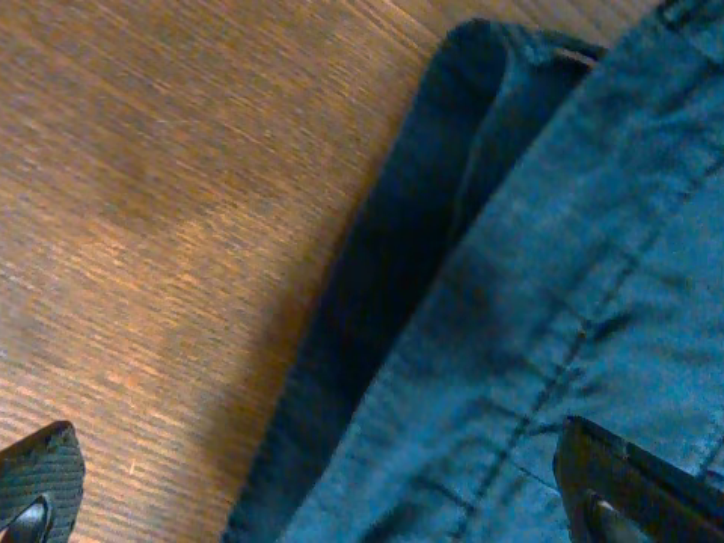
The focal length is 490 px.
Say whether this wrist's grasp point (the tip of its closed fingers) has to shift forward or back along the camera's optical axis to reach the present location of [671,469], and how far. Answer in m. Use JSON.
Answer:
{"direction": "back", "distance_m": 0.021}

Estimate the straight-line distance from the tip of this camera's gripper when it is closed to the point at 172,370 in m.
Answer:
0.045

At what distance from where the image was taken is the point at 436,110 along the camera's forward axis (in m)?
0.134

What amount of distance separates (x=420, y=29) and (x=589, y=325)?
0.101 meters

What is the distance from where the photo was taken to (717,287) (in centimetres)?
17.2

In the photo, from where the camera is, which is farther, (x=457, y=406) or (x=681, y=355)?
(x=681, y=355)

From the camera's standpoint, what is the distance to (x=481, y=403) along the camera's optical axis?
149 mm

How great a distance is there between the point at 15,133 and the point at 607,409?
0.183m

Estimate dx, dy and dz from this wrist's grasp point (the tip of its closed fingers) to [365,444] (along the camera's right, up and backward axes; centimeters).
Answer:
(0.9, -1.4, -4.2)

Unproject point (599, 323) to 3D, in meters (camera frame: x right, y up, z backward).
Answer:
(0.074, -0.016, -0.159)

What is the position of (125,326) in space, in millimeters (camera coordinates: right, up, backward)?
(-56, -13, -113)

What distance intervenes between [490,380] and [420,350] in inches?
1.02

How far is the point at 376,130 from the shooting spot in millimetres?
128

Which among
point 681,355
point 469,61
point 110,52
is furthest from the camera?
point 681,355

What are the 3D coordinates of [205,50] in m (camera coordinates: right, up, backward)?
(-0.037, 0.053, -0.113)

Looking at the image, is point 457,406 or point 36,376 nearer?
point 36,376

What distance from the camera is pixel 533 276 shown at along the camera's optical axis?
0.496ft

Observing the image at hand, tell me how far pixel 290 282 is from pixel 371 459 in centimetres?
5.6

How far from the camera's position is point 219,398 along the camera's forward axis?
122mm

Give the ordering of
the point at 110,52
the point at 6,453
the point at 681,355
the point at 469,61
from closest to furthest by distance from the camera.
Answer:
the point at 6,453 < the point at 110,52 < the point at 469,61 < the point at 681,355

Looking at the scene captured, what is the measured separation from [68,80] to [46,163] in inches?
0.76

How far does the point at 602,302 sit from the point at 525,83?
7.1 cm

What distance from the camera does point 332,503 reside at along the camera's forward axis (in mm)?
134

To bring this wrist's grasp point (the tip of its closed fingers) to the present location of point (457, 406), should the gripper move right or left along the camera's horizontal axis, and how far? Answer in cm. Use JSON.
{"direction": "right", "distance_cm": 3.6}

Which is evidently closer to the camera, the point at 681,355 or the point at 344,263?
the point at 344,263

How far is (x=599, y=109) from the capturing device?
0.149m

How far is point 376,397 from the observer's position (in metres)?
0.137
